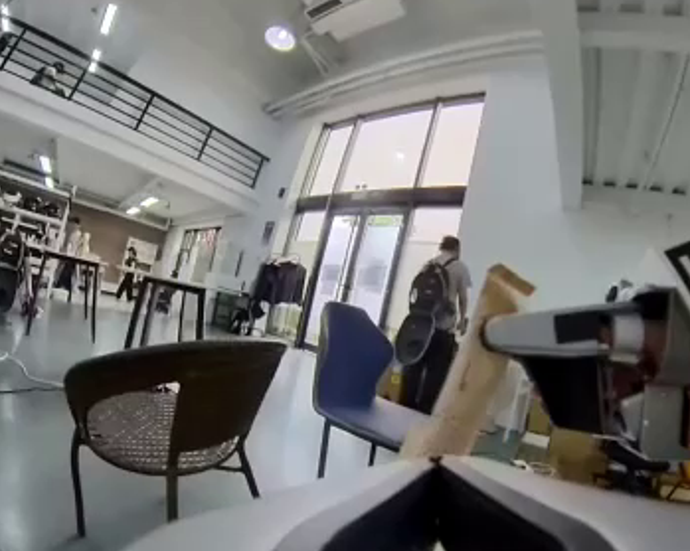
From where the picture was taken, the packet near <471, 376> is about 0.18 m away.
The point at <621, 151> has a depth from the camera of 1.72 m.
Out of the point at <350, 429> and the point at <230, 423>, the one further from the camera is the point at <350, 429>.
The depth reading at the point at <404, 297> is 3.69 m.
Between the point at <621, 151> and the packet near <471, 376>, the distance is 2.87 m.
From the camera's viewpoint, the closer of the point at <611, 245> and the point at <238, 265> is the point at <611, 245>.
